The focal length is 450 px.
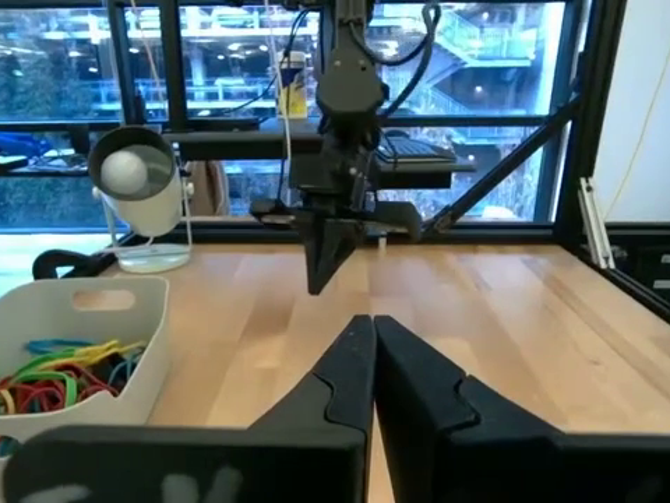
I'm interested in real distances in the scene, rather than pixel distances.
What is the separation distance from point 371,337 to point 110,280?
1.256 ft

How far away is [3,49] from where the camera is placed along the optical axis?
266.0cm

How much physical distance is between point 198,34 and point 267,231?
8.268 feet

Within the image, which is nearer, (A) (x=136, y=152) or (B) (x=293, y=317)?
(B) (x=293, y=317)

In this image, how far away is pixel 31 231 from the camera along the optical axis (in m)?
3.065

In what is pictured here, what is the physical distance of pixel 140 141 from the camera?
0.607m

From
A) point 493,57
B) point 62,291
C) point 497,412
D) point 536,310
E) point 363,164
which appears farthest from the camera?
point 493,57

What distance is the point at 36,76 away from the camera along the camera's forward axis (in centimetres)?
270.0

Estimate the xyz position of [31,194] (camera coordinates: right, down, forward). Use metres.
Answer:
(-2.050, -0.382, 2.984)

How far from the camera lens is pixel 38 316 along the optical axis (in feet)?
1.316

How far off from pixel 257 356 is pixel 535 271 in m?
0.421

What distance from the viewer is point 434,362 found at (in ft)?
0.257

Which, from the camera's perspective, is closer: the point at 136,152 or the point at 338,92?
the point at 338,92

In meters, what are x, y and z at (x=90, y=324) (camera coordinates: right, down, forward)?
(-0.229, 0.069, 0.415)

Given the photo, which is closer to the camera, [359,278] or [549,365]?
[549,365]

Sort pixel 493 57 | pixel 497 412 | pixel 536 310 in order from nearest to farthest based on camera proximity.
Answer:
pixel 497 412 → pixel 536 310 → pixel 493 57

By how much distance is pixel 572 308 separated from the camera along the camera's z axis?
53.8 centimetres

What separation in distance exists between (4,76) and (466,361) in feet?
10.938

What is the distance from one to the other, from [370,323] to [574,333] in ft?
1.504

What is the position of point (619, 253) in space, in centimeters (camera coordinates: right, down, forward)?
(42.2, 0.3, 67.9)

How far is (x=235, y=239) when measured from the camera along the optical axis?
754 millimetres

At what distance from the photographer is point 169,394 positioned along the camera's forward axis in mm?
377

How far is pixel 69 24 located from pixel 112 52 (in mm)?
283
